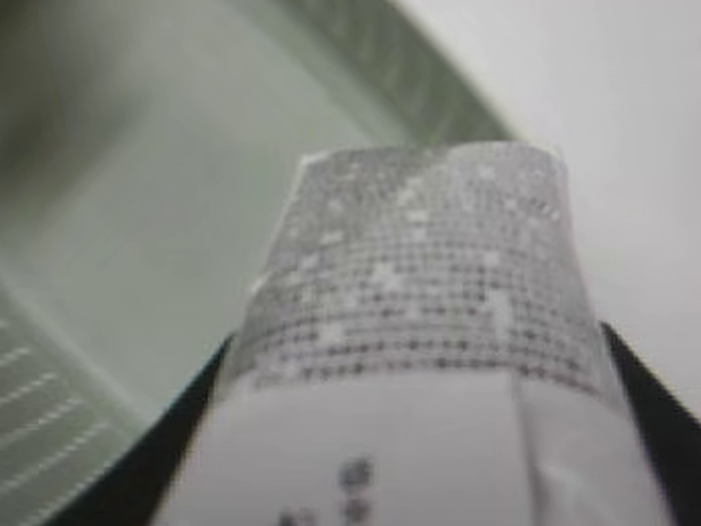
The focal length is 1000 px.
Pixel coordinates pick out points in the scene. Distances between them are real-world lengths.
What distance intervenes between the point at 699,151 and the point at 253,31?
0.542 feet

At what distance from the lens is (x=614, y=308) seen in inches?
13.73

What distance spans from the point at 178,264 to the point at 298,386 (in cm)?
28.1

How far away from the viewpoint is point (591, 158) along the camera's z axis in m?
0.35

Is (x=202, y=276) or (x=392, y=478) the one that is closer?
(x=392, y=478)

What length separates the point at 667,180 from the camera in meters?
0.35

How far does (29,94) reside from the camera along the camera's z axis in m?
0.36

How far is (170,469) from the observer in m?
0.09

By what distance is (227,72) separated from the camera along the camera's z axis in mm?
359

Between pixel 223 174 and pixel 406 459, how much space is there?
289mm

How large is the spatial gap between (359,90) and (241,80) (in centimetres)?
4.4

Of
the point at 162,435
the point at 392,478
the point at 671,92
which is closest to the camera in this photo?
the point at 392,478

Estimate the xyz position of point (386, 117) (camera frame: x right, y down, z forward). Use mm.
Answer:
(12, -50, 341)

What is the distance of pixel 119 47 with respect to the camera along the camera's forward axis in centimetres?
36.4

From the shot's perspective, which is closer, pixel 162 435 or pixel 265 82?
pixel 162 435

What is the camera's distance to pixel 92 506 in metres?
0.09

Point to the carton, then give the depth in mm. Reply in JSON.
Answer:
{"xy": [420, 445], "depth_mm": 74}

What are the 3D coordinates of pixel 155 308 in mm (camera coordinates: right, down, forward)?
(-67, 16, 356)
